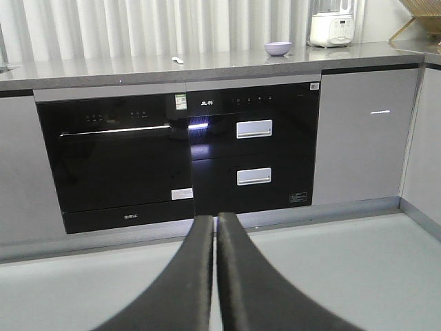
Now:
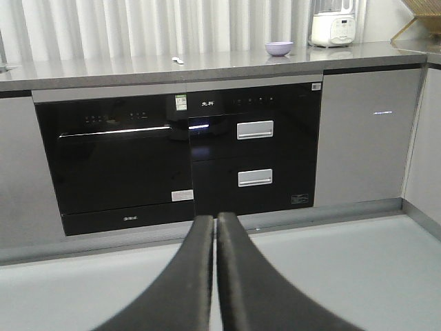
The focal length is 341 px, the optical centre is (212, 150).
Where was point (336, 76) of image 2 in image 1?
[334, 76]
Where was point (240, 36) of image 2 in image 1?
[239, 36]
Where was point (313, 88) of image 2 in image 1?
[311, 88]
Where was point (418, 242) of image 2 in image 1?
[416, 240]
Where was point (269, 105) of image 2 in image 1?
[267, 105]
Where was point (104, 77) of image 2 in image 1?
[105, 77]
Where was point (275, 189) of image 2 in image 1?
[273, 187]
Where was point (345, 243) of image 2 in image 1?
[343, 241]
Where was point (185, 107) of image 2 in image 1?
[184, 107]
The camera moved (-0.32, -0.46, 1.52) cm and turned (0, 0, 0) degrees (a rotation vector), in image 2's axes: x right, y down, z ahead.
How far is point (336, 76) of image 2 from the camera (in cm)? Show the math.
In image 1: (334, 76)
Lens distortion: small
With the camera's turn undone = (334, 76) rotated by (0, 0, 0) degrees = (334, 76)
Shift in x = 334 - 336 = -2 px, too small to triangulate
Depth by eye ~ 145.2 cm
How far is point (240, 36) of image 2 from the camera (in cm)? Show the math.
In image 1: (239, 36)
Lens distortion: small
With the camera's turn undone = (239, 36) rotated by (0, 0, 0) degrees = (239, 36)
Shift in x = 239 - 240 = -1 px, too small to triangulate
Depth by eye ~ 196.0 cm
